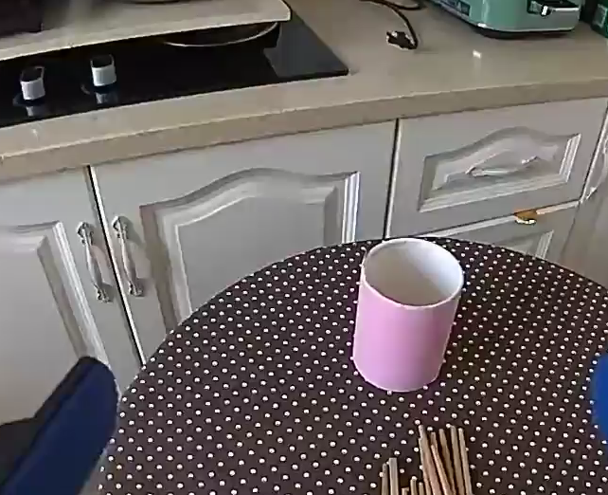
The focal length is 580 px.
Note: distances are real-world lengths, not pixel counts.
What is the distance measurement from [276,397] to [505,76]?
576 mm

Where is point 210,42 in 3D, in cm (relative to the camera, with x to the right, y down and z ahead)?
(-14.3, -30.2, 82.4)

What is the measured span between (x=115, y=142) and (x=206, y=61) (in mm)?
215

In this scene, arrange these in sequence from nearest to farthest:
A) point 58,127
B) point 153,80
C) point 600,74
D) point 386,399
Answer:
point 386,399
point 58,127
point 153,80
point 600,74

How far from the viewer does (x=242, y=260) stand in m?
0.84

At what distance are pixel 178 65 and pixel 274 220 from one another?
0.840 feet

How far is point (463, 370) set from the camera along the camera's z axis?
0.51 m

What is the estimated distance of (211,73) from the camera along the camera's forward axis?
0.76 m

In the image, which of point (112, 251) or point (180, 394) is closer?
point (180, 394)

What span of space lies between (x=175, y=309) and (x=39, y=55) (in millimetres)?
432

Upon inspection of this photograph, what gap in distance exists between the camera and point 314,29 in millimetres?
894

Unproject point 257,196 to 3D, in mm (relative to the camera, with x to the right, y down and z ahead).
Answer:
(-62, -67, 772)

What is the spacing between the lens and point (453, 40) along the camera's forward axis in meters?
0.89

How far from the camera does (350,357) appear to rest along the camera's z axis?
520 mm

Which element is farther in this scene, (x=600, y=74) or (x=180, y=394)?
(x=600, y=74)

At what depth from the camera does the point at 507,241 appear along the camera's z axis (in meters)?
0.99

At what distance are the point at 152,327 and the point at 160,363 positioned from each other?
36.7 cm

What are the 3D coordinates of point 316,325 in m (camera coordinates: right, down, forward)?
(0.012, 0.074, 0.549)

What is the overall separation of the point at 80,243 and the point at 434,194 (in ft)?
1.69

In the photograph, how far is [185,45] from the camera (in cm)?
82.7

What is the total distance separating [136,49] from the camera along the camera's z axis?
32.29 inches

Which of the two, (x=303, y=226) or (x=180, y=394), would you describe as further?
(x=303, y=226)

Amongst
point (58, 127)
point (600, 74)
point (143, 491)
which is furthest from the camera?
point (600, 74)
